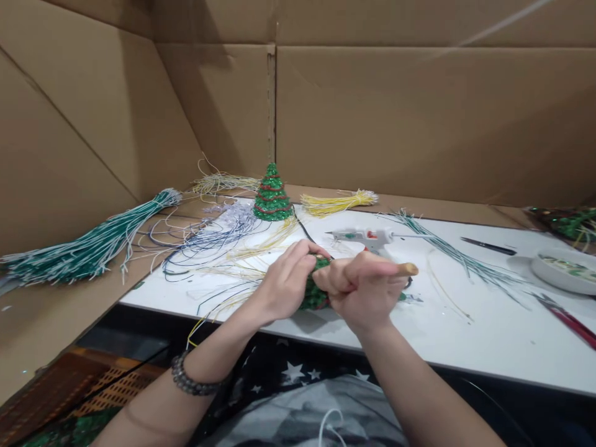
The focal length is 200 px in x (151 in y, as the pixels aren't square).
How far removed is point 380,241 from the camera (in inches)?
12.74

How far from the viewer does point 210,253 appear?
0.359 m

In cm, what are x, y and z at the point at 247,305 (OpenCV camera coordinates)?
(-5.6, 11.9, 21.4)

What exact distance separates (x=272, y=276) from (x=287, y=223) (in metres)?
0.261

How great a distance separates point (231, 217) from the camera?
47.3cm

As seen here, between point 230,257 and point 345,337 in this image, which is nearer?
point 345,337

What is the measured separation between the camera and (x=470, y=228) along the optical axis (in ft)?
1.705

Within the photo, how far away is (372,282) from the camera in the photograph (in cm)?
14.3

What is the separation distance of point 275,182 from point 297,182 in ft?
0.882

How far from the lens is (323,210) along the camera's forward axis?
530mm

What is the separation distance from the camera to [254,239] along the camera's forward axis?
0.407 m

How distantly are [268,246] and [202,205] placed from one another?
0.262m

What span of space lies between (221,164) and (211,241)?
17.93 inches

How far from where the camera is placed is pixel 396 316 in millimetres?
282

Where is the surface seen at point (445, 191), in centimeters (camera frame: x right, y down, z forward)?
(49.4, -14.1, 67.9)

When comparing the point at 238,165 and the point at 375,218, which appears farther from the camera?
the point at 238,165

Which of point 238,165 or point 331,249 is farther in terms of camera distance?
point 238,165

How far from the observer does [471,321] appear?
11.16 inches

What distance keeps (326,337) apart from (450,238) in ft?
1.379

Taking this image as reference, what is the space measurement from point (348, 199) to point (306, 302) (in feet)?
1.367

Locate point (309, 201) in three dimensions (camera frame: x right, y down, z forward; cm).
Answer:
(3.2, -8.2, 54.4)

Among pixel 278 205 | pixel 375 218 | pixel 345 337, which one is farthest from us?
pixel 375 218

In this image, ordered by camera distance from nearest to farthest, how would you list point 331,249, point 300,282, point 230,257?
point 300,282 → point 230,257 → point 331,249
